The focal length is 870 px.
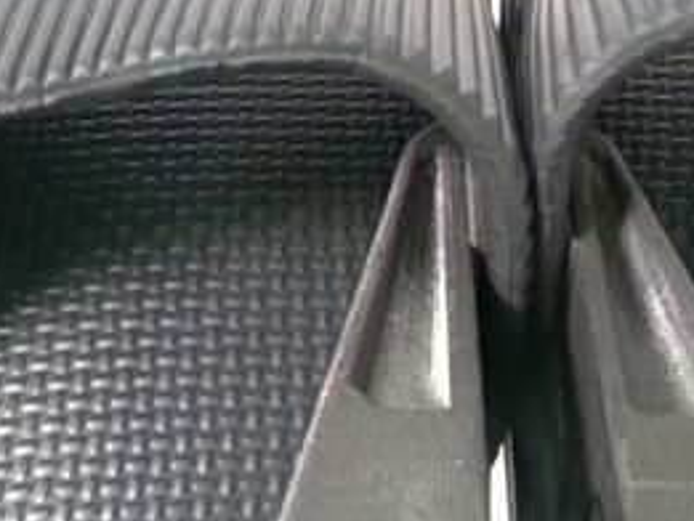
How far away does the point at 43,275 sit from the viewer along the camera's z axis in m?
0.17

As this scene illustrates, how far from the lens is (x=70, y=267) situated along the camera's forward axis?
6.51 inches

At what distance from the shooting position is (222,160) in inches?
6.73

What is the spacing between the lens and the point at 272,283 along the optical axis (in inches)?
6.34

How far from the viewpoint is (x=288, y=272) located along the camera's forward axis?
0.16m
